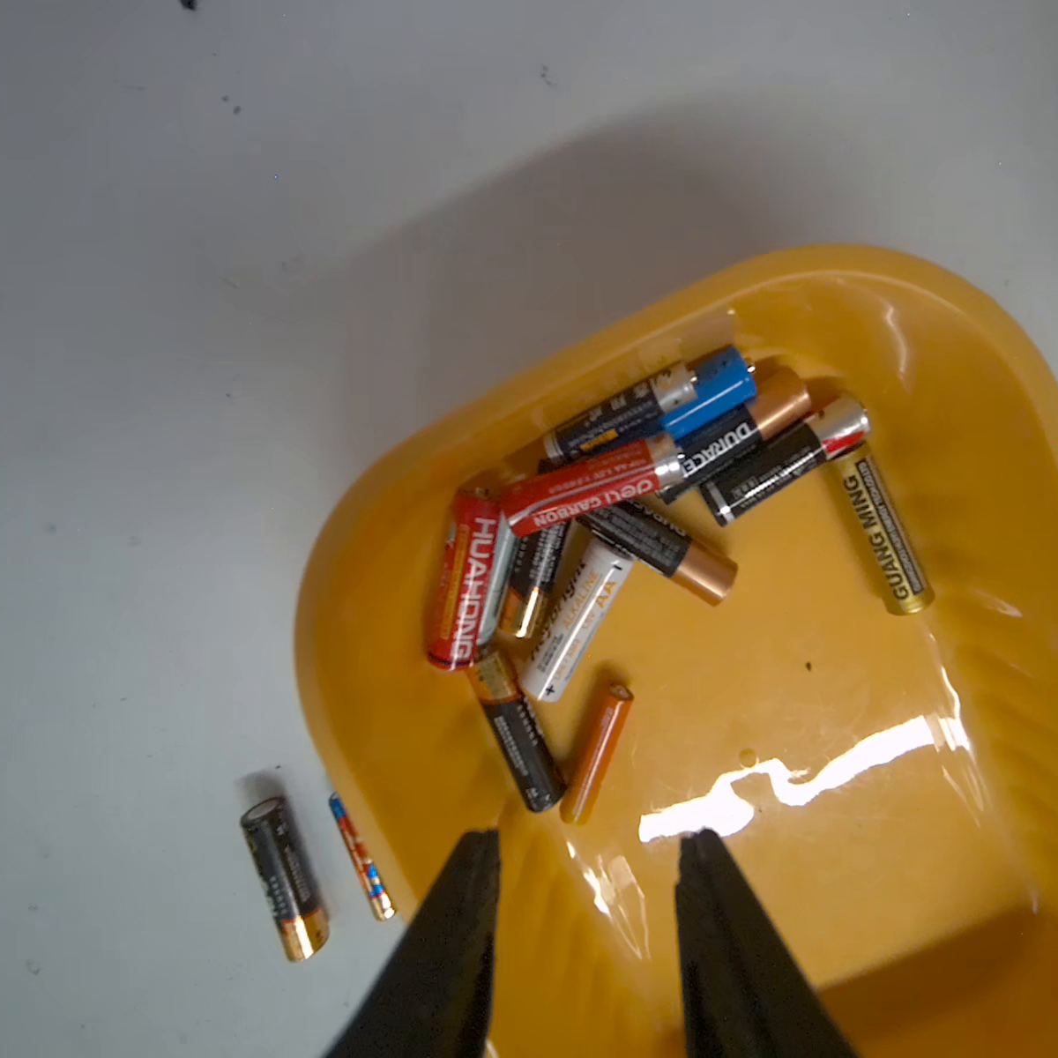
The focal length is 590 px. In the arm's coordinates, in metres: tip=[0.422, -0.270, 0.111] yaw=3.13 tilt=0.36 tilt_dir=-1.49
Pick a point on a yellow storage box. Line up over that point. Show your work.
Yellow storage box: pixel (943, 733)
Spot straight below the gripper: (603, 655)
Offset right in the picture ≈ 0.105 m
Offset up in the picture ≈ -0.022 m
Picture right, in the arm's axes = (cos(yaw), sin(yaw)) = (cos(3.13), sin(3.13)) = (-1.000, 0.012)
Picture up, in the arm's axes = (-sin(yaw), cos(yaw)) = (-0.012, -1.000)
Move = offset right × picture right + offset up × picture up = 0.105 × (-1.000, 0.012) + (-0.022) × (-0.012, -1.000) = (-0.105, 0.023) m
Goal = tip + move = (0.422, -0.270) + (-0.105, 0.023) = (0.317, -0.247) m
Length of the move = √((-0.105)² + 0.023²) = 0.107 m
Lined up to begin with (within 0.02 m)? 0.107 ≥ 0.02, so no
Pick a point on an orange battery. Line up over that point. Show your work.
Orange battery: pixel (596, 755)
Spot straight below the gripper: (603, 655)
Offset right in the picture ≈ -0.002 m
Offset up in the picture ≈ -0.027 m
Picture right, in the arm's axes = (cos(yaw), sin(yaw)) = (cos(3.13), sin(3.13)) = (-1.000, 0.012)
Picture up, in the arm's axes = (-sin(yaw), cos(yaw)) = (-0.012, -1.000)
Move = offset right × picture right + offset up × picture up = -0.002 × (-1.000, 0.012) + (-0.027) × (-0.012, -1.000) = (0.002, 0.027) m
Goal = tip + move = (0.422, -0.270) + (0.002, 0.027) = (0.424, -0.243) m
Length of the move = √(0.002² + 0.027²) = 0.027 m
Lined up to begin with (within 0.02 m)? 0.027 ≥ 0.02, so no
